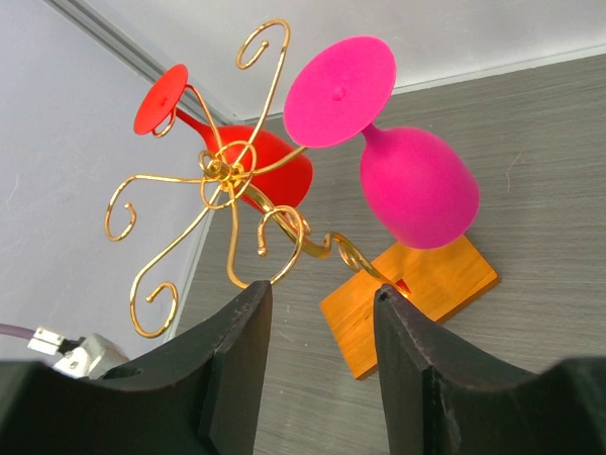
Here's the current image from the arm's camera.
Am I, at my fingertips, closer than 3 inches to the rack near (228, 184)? no
